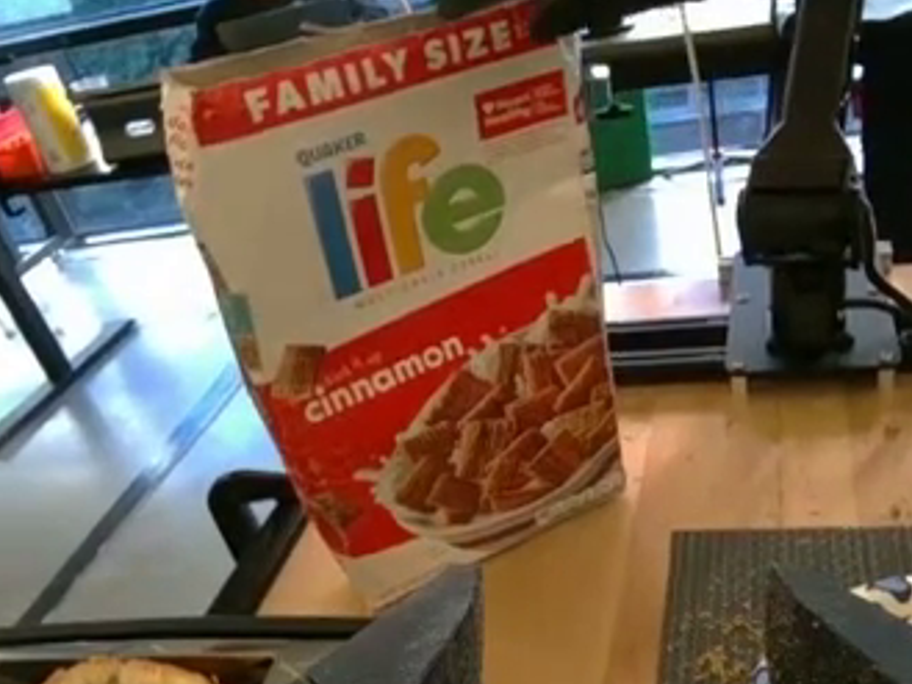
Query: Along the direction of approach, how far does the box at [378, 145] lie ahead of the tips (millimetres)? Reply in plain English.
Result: The forward distance from the fingertips along the approach axis to the box at [378, 145] is 370mm.
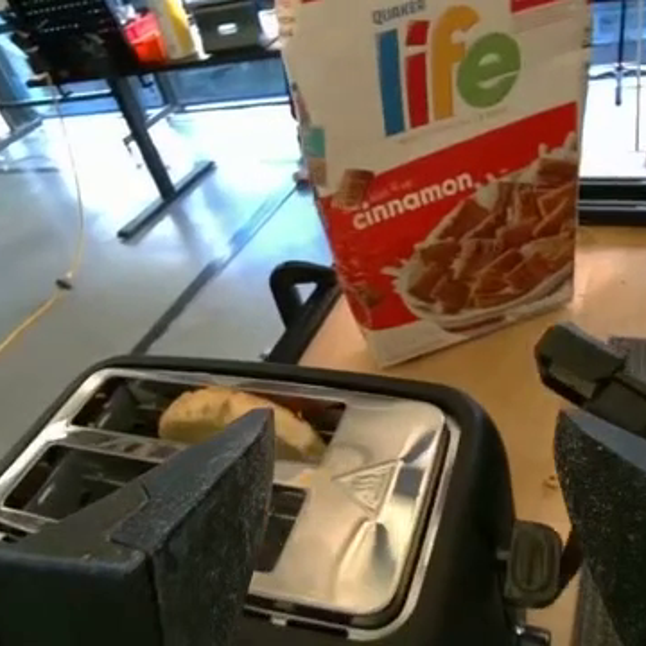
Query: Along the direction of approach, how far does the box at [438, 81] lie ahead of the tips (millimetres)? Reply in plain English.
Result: The forward distance from the fingertips along the approach axis to the box at [438, 81] is 331mm.
